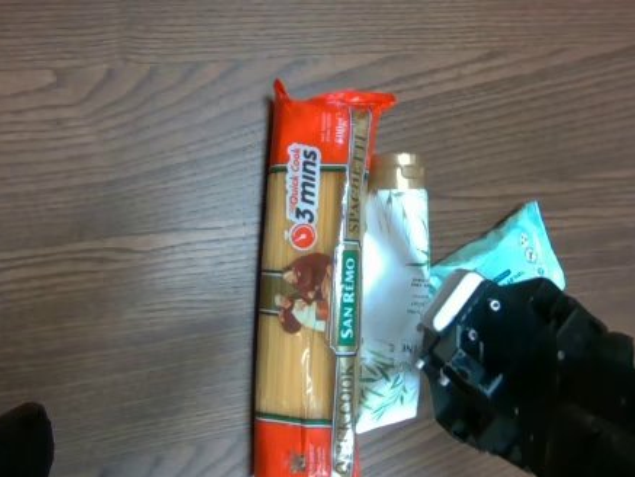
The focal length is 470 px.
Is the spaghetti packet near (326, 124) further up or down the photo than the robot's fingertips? The spaghetti packet near (326, 124) is further up in the photo.
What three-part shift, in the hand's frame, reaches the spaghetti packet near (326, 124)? That's 1.0 inches to the right, 0.5 inches up and 10.8 inches forward.
